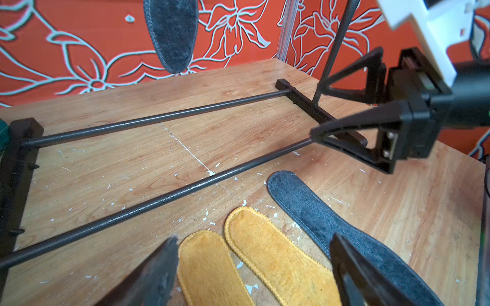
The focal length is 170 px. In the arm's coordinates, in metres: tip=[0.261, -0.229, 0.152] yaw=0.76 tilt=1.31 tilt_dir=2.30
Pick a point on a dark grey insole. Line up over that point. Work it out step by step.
Dark grey insole: pixel (305, 207)
Spot straight below the gripper: (234, 296)
Error right in the image ≈ 0.105 m
Error up in the image ≈ 0.103 m
Image right, in the arm's axes = (cos(yaw), sin(yaw)) = (cos(0.76), sin(0.76)) = (0.725, 0.689)
Image up, in the arm's axes = (-sin(yaw), cos(yaw)) = (-0.689, 0.725)
Move = error right * image right + error up * image up = 0.105 * (0.725, 0.689) + 0.103 * (-0.689, 0.725) = (0.005, 0.147) m
Goal = tip + move = (0.261, -0.229) + (0.005, 0.147) = (0.266, -0.082) m
Distance to move = sqrt(0.005^2 + 0.147^2) = 0.147 m
Lined up already (within 0.02 m)? 0.147 >= 0.02, so no
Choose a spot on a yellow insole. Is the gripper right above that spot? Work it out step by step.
Yellow insole: pixel (300, 282)
Spot straight below the gripper: (234, 296)
Error right in the image ≈ 0.076 m
Error up in the image ≈ 0.013 m
Image right, in the arm's axes = (cos(yaw), sin(yaw)) = (cos(0.76), sin(0.76)) = (0.725, 0.689)
Image up, in the arm's axes = (-sin(yaw), cos(yaw)) = (-0.689, 0.725)
Move = error right * image right + error up * image up = 0.076 * (0.725, 0.689) + 0.013 * (-0.689, 0.725) = (0.046, 0.062) m
Goal = tip + move = (0.261, -0.229) + (0.046, 0.062) = (0.307, -0.167) m
Distance to move = sqrt(0.046^2 + 0.062^2) = 0.077 m
Lined up (within 0.02 m)? 0.077 >= 0.02, so no
